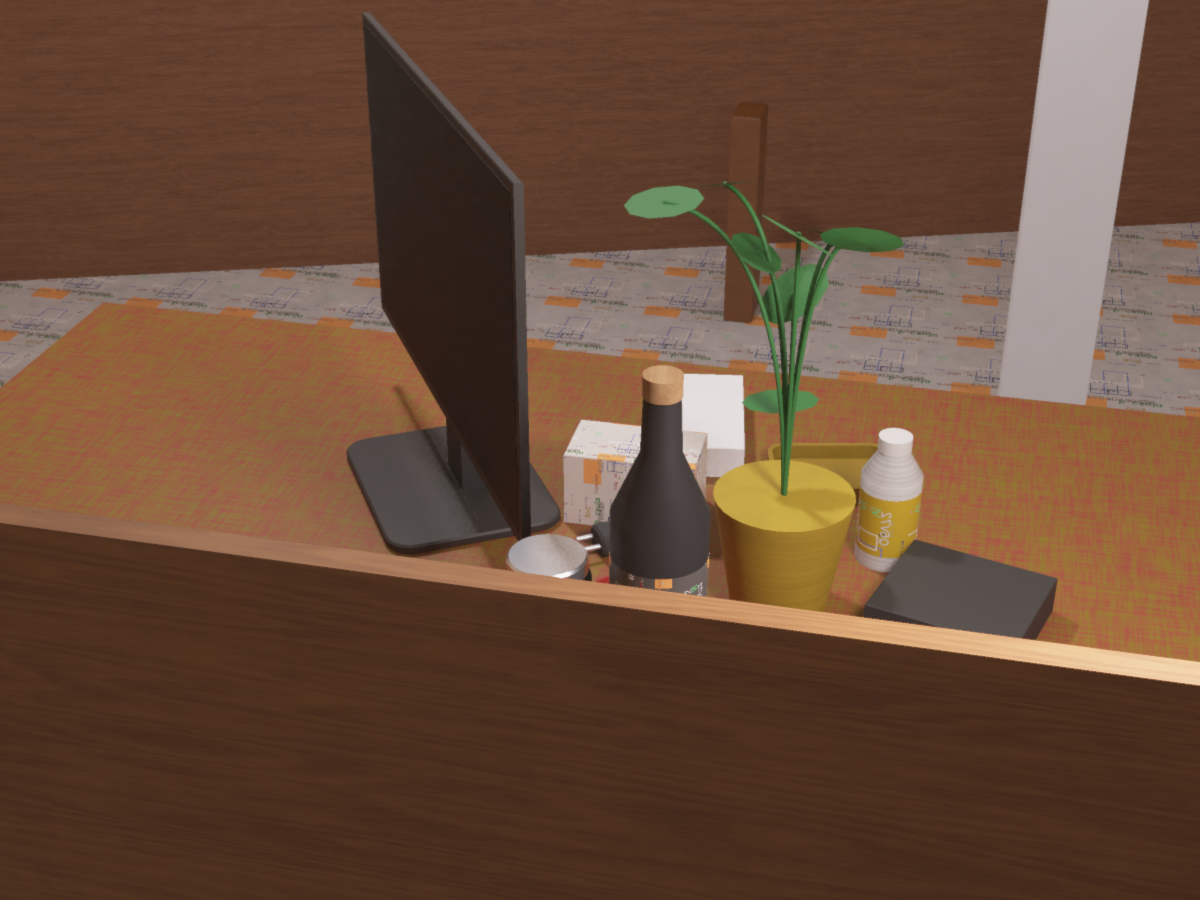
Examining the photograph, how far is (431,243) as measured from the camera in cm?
156.9

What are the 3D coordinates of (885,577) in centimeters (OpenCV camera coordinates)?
(24.8, 11.1, 148.2)

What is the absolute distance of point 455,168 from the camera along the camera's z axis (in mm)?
1435

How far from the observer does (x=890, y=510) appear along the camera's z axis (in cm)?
152.1

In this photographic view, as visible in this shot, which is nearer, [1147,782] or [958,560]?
[1147,782]

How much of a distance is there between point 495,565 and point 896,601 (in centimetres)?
36.5

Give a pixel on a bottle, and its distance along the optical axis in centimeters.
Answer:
(888, 502), 151.8 centimeters

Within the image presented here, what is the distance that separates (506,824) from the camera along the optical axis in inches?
39.25

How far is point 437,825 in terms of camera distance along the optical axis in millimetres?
1010

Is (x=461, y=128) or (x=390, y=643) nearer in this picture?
(x=390, y=643)

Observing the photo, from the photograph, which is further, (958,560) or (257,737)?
(958,560)

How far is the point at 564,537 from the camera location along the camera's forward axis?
134.7cm

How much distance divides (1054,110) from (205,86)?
2.31 meters

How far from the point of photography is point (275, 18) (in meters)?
4.12

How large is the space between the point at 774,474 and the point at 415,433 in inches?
17.30

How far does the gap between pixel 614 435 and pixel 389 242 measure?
0.33 m

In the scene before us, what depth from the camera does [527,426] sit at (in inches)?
54.16

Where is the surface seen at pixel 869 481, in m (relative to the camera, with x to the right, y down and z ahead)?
(0.240, 0.028, 1.521)
